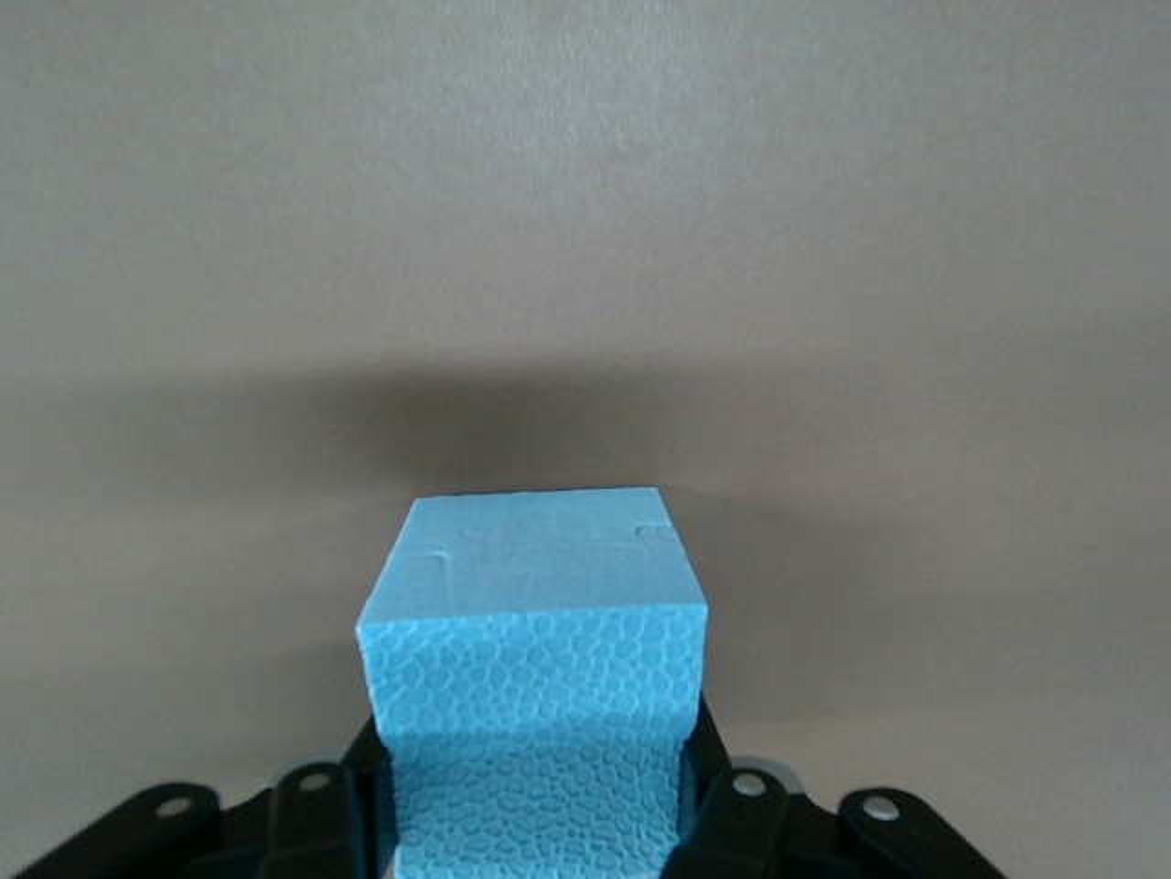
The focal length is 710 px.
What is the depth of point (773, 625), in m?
0.183
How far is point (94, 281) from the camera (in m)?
0.146
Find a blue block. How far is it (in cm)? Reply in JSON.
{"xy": [531, 623], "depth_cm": 12.1}
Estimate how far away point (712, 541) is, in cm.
17.5
